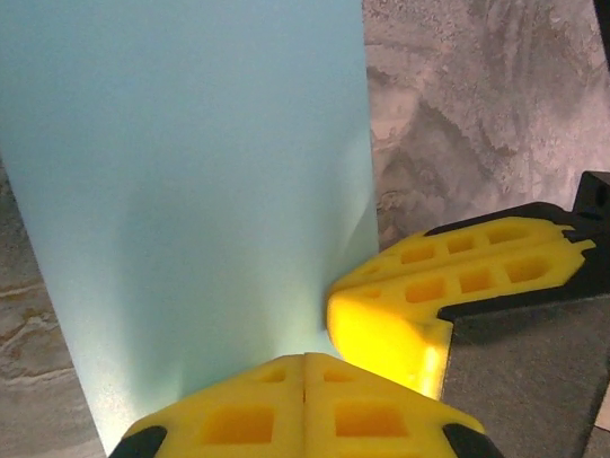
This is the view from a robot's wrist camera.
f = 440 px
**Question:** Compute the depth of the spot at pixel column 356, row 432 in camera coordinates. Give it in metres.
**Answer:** 0.073 m

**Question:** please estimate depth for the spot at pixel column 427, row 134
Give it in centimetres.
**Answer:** 14.7 cm

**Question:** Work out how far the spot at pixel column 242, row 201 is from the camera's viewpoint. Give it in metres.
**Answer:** 0.101 m

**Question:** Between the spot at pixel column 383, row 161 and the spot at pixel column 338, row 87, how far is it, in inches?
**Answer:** 1.2 in

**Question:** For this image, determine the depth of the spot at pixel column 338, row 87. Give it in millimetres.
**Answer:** 115 mm

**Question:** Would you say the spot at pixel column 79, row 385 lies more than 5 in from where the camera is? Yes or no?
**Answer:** no

